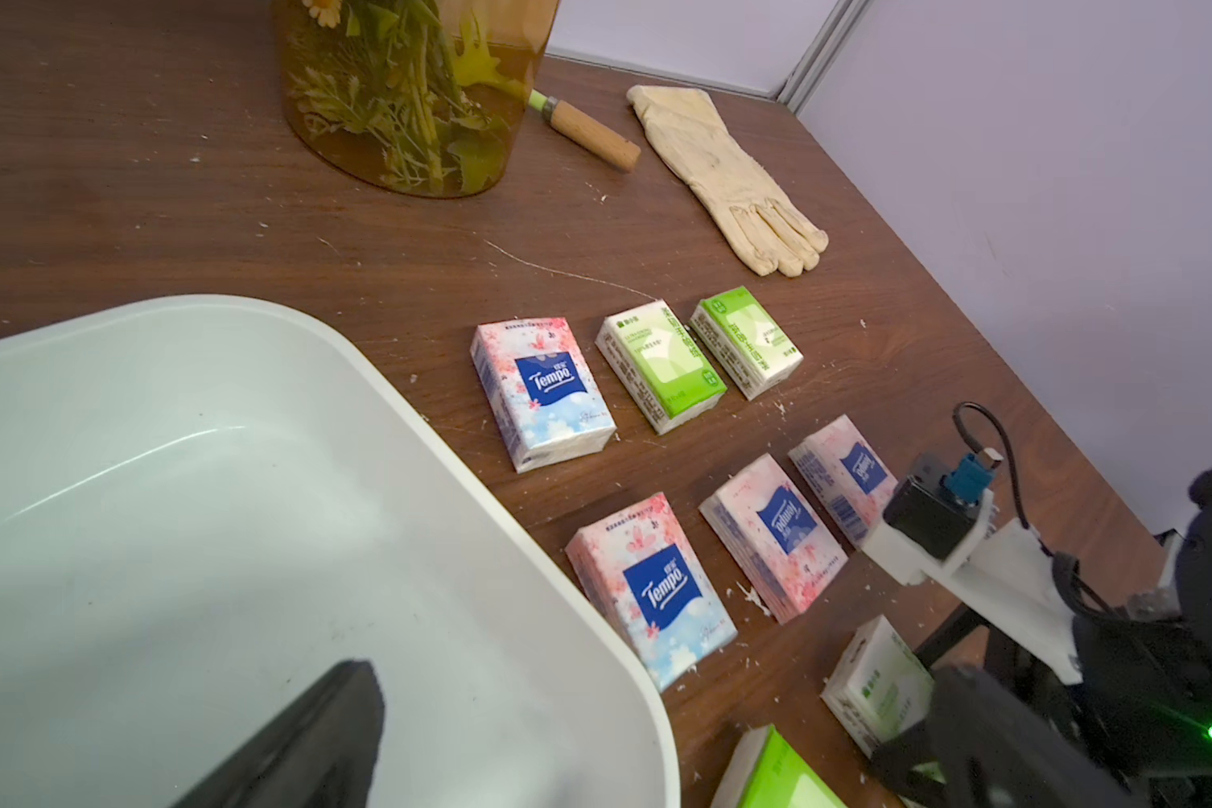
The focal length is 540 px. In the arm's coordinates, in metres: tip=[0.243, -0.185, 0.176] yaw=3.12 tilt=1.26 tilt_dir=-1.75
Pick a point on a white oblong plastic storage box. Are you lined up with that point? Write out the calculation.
White oblong plastic storage box: at (187, 514)
Where the gripper would land if lowered vertically: (476, 799)
Error right in the picture ~ -0.128 m
Error up in the picture ~ 0.075 m
Picture right, in the arm's axes = (cos(yaw), sin(yaw)) = (cos(3.12), sin(3.12)) = (-1.000, 0.022)
Picture up, in the arm's axes = (-sin(yaw), cos(yaw)) = (-0.022, -1.000)
Move = error right * picture right + error up * picture up = -0.128 * (-1.000, 0.022) + 0.075 * (-0.022, -1.000) = (0.126, -0.078) m
Goal = tip + move = (0.243, -0.185) + (0.126, -0.078) = (0.369, -0.263) m
Length of the move = sqrt(0.126**2 + (-0.078)**2) = 0.148 m
Lined up (within 0.02 m)? 0.148 >= 0.02, so no
